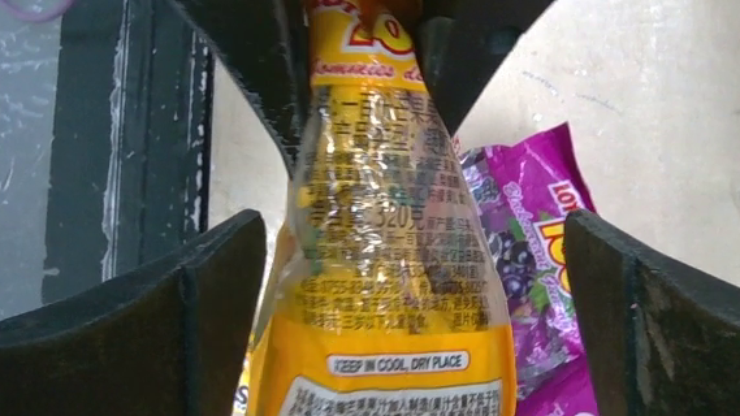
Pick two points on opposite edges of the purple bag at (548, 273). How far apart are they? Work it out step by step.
Actual size ≈ 12.8 cm
Edges: (517, 144), (570, 360)
Size in the image = sqrt((570 - 517)^2 + (360 - 144)^2) = 222 px
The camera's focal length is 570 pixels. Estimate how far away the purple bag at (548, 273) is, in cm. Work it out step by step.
Distance from the camera = focal length * actual size / size in the image = 570 * 12.8 / 222 = 32.9 cm
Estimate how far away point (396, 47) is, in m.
0.12
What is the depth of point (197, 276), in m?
0.10
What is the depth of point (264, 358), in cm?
12.0
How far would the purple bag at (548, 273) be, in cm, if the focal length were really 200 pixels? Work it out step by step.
Distance from the camera = focal length * actual size / size in the image = 200 * 12.8 / 222 = 11.5 cm
